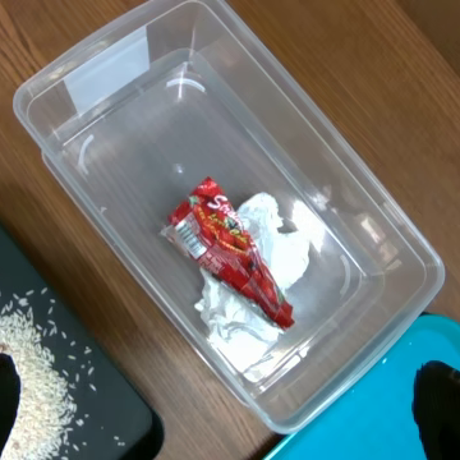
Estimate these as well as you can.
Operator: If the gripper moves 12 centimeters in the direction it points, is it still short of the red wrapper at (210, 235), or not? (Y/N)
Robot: Y
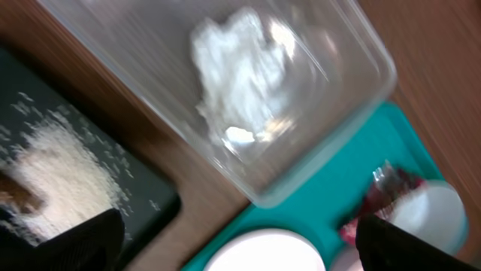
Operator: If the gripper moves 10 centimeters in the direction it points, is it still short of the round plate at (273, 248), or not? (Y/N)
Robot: Y
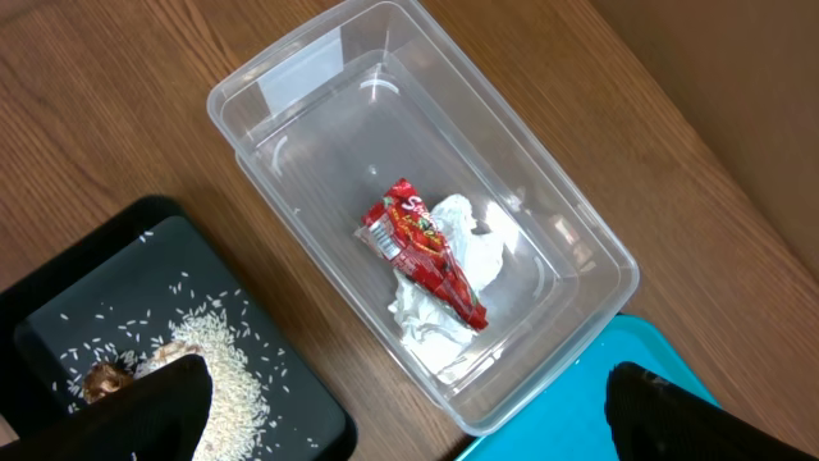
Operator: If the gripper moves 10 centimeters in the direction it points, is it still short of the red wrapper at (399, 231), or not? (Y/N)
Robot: Y
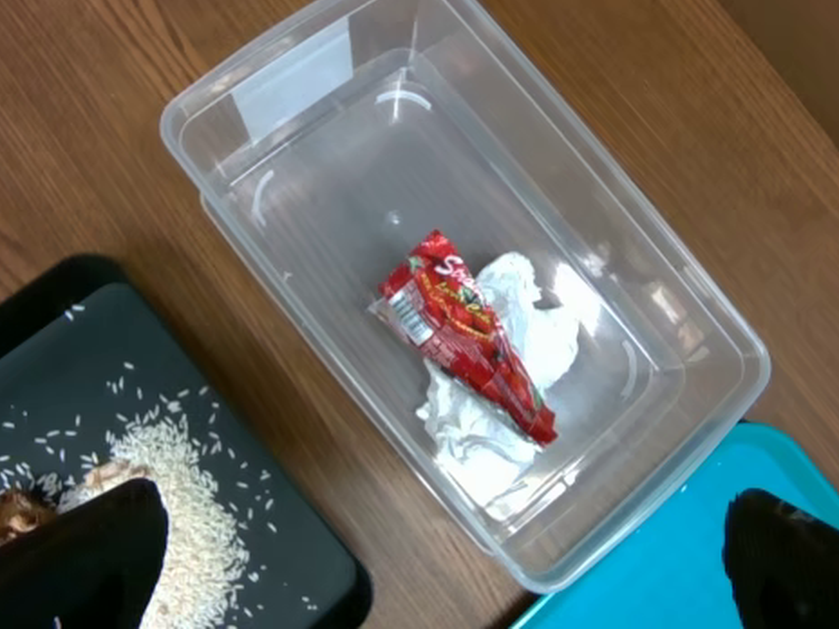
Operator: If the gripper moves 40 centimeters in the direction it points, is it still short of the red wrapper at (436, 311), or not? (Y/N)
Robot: N
